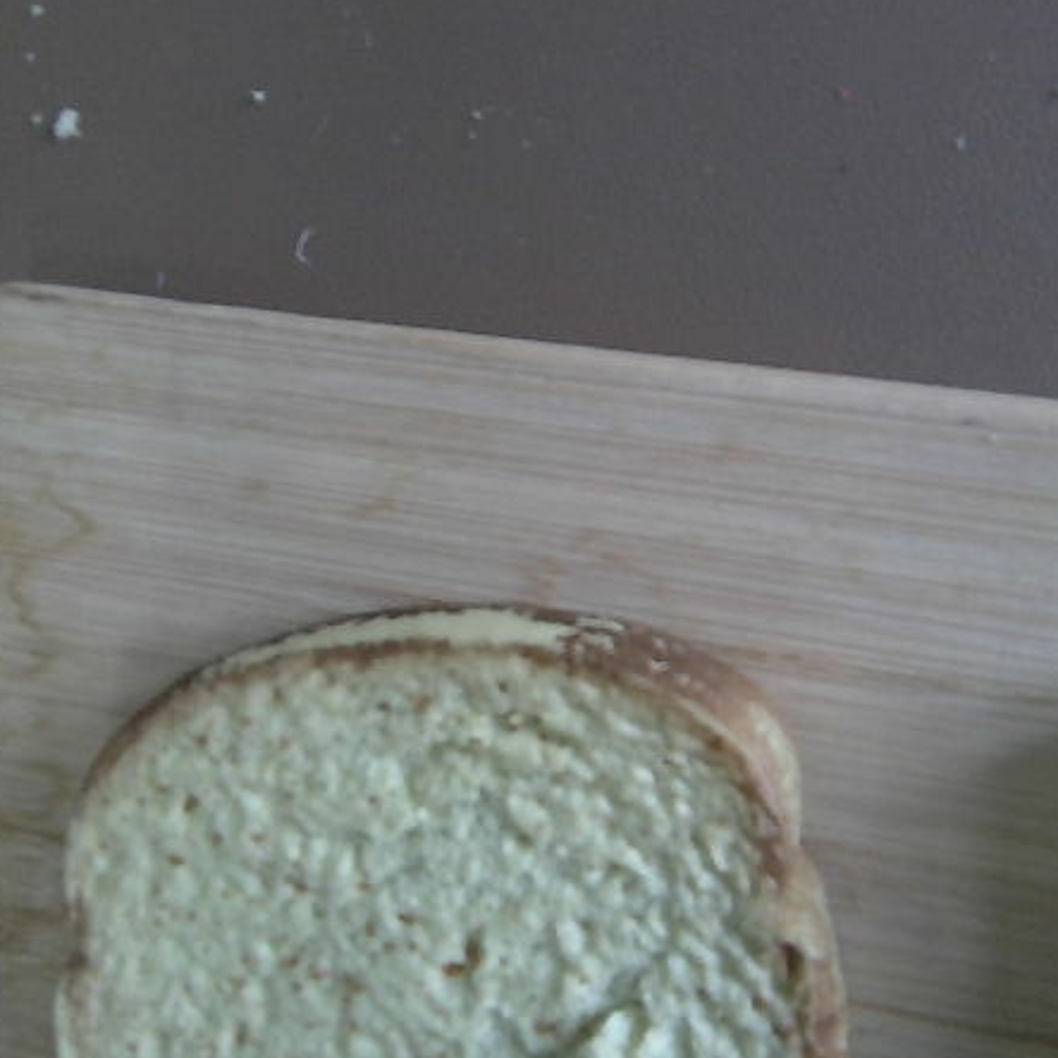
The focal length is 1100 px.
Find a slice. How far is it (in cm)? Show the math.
Pixel: (433, 877)
Opposite edges: (65, 858), (810, 858)
Size in pixels = 810 - 65 = 745 px
Actual size ≈ 10.5 cm
Distance = focal length · actual size / size in pixels = 1100 · 10.5 / 745 = 15.5 cm
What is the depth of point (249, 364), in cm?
15.4
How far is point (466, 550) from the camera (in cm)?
15.1
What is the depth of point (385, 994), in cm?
15.0
